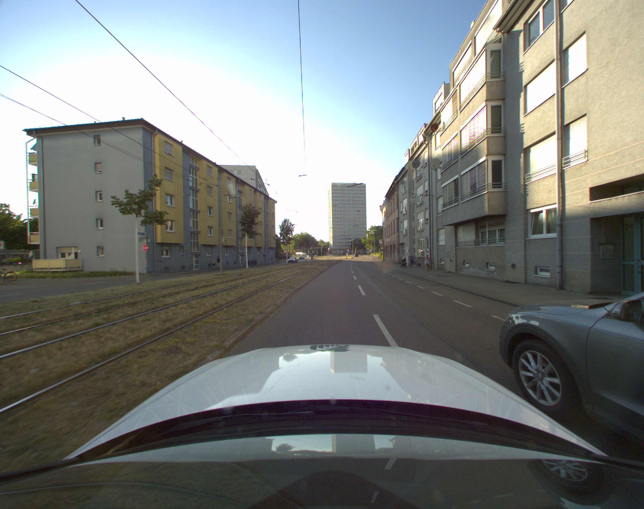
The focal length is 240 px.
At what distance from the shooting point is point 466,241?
53.2 feet

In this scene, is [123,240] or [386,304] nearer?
[386,304]

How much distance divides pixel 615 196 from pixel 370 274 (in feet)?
45.3

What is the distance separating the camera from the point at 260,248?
5172 cm

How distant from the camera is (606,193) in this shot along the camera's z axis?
7.99 m

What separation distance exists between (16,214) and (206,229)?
3455 centimetres

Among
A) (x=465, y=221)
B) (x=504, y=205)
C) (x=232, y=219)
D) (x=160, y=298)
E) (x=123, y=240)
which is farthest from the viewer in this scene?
(x=232, y=219)

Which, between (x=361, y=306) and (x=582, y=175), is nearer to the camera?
(x=361, y=306)

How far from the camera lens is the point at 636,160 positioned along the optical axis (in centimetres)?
667

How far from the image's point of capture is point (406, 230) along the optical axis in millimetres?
31300

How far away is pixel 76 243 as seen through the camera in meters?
24.7

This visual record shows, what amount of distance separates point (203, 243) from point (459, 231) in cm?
2991

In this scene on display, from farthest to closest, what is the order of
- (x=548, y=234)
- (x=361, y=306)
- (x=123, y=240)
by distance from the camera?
(x=123, y=240)
(x=548, y=234)
(x=361, y=306)

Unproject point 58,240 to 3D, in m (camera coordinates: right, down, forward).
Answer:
(-27.81, -1.26, 24.99)

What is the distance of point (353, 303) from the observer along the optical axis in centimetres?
758

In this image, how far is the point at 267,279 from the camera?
530 inches

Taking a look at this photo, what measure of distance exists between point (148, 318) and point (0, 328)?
7.99 ft

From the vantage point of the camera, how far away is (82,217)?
24616 millimetres

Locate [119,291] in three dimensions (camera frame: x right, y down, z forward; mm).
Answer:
(-8247, 1506, 9607)

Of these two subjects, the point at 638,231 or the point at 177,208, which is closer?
the point at 638,231

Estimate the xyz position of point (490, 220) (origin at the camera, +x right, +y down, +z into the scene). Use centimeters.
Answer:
(922, -182, 1353)

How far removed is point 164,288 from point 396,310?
9.46m

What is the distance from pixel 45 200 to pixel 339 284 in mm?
33330
